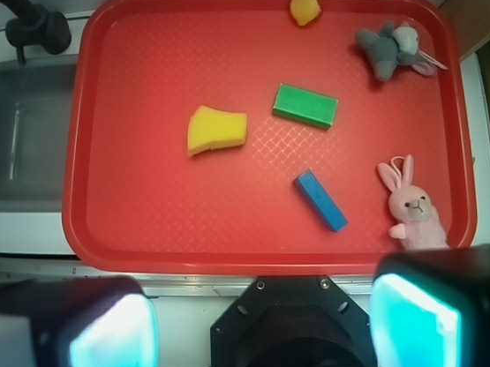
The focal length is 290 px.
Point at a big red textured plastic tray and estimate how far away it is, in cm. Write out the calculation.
Pixel: (94, 138)
Edges: (70, 131), (467, 131)
Size in pixels = 467 − 70 = 397 px
True size ≈ 40.9 cm
Distance = focal length × true size / size in pixels = 290 × 40.9 / 397 = 29.9 cm
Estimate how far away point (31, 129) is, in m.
0.302
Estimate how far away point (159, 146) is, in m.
0.301
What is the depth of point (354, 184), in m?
0.299
